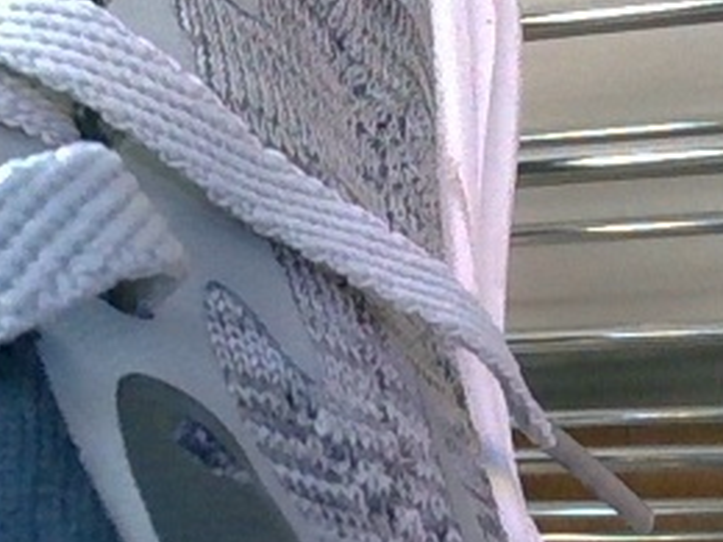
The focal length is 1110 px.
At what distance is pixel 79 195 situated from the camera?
65 millimetres

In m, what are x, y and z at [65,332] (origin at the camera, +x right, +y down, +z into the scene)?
(-0.017, 0.004, 0.065)

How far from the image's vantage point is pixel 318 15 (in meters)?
0.108

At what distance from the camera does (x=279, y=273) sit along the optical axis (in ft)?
0.261

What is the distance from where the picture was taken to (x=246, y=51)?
3.71 inches

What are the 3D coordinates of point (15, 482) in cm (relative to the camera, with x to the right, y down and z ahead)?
(-1.9, 1.2, 6.2)

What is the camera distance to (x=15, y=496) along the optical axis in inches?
2.44

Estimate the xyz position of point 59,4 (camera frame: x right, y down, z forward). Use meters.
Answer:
(-0.019, -0.016, 0.074)

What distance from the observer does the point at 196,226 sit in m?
0.075

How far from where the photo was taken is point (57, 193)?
6.4 centimetres

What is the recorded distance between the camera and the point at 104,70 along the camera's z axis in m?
0.073

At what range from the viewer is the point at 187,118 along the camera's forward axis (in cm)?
7.6
